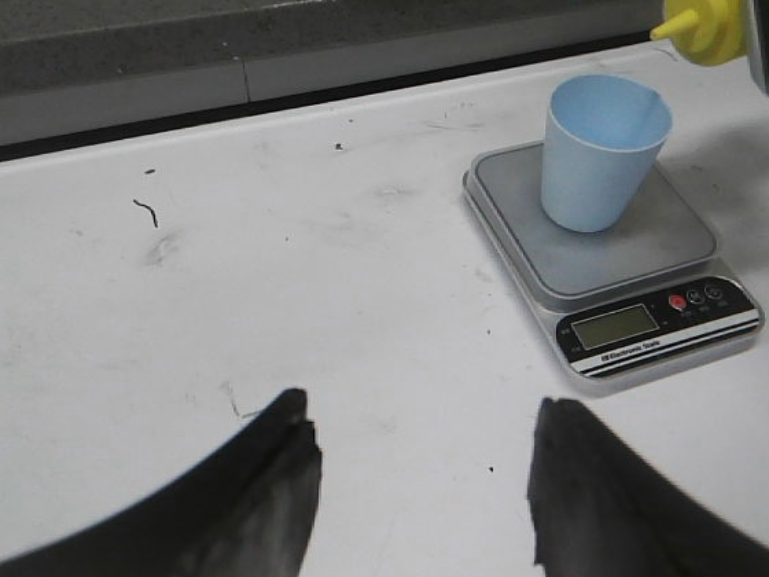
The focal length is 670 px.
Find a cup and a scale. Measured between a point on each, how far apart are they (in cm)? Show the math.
Cup: pixel (610, 122), depth ~ 44.4 cm
Scale: pixel (637, 302), depth ~ 44.5 cm
Offset in the image plane ~ 12.0 cm
Depth offset = 44.5 - 44.4 = 0.1 cm
Straight-line distance = sqrt(offset in the image plane**2 + depth offset**2) = sqrt(12.0**2 + 0.1**2) = 12.0 cm
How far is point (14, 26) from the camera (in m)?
0.470
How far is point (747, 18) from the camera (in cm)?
33.6
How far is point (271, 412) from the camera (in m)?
0.108
